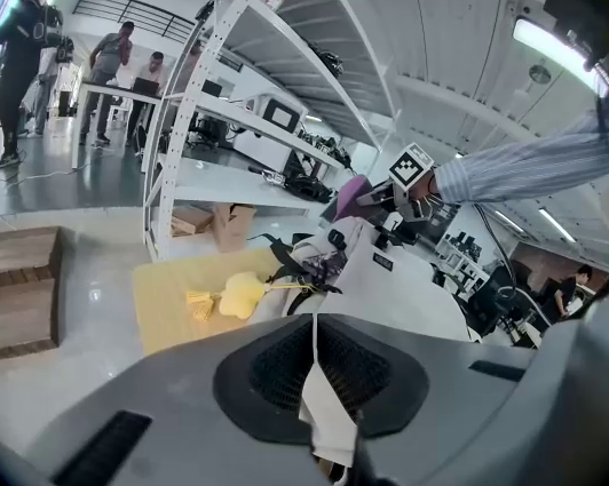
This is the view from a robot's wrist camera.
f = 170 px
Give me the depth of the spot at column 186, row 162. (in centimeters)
87.4 centimeters.

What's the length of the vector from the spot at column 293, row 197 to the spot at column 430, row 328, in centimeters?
121.1 centimeters.

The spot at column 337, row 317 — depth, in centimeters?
10.2 centimeters.

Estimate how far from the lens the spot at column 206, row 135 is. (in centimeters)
369.6 centimeters.

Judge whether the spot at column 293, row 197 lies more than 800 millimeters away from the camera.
Yes.

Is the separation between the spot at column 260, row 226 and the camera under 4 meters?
Yes.

